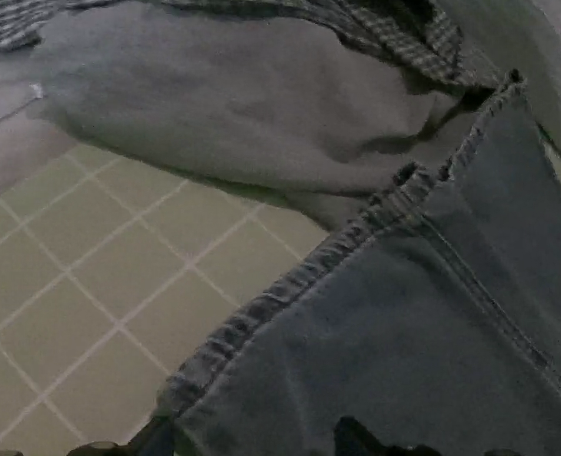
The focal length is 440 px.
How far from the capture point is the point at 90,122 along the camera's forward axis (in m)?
0.233

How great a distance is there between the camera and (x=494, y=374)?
213 mm

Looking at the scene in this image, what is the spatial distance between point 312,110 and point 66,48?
15.3cm

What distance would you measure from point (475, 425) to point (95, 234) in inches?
8.40

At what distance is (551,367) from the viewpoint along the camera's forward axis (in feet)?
0.742

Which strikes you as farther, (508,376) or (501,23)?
(501,23)

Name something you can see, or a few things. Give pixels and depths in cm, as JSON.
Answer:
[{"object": "jeans", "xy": [462, 319], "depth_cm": 22.7}]

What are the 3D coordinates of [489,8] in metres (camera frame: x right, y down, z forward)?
(0.246, -0.274, 0.433)

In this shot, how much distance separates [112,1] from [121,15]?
0.021 meters

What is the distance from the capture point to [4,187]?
0.197 m

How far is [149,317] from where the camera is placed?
0.596 feet

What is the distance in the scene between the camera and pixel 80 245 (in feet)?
0.628

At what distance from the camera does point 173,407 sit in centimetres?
15.0

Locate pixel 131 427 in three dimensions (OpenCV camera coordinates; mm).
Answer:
(-59, 77, 152)

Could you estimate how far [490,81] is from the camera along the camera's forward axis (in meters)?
0.315

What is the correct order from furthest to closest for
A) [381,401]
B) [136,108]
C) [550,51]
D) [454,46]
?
[550,51] > [454,46] > [136,108] > [381,401]

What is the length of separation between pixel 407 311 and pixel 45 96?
0.250m

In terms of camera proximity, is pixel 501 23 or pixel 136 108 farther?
pixel 501 23
